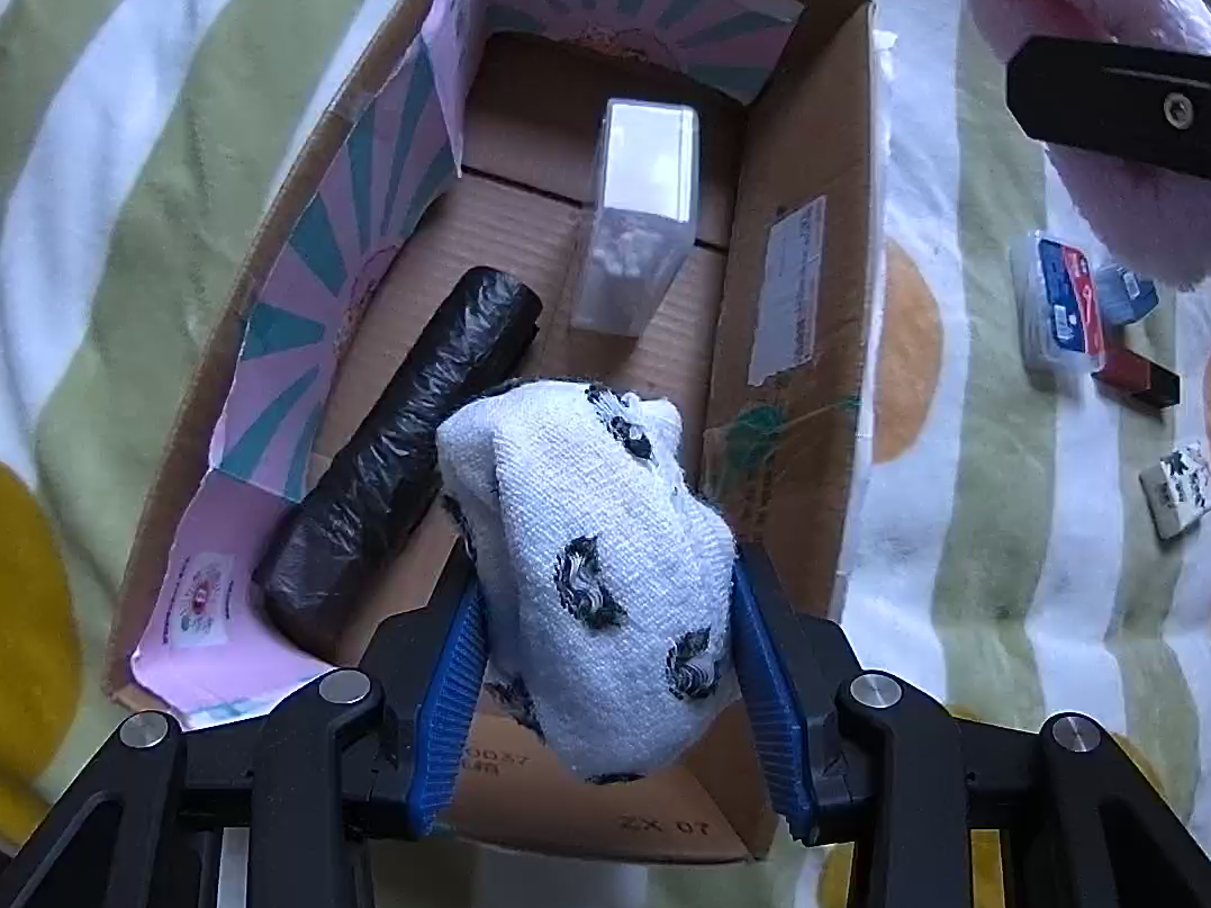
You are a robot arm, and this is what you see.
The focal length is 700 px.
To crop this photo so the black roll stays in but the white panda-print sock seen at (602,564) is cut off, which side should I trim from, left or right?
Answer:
right
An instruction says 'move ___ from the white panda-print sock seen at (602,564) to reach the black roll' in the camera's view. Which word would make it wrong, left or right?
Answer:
right
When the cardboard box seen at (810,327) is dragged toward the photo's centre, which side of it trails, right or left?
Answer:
right
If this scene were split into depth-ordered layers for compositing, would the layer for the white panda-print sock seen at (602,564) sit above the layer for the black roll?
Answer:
yes
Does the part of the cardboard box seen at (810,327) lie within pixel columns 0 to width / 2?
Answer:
no
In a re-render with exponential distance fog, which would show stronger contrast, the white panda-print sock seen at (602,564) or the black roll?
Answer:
the white panda-print sock
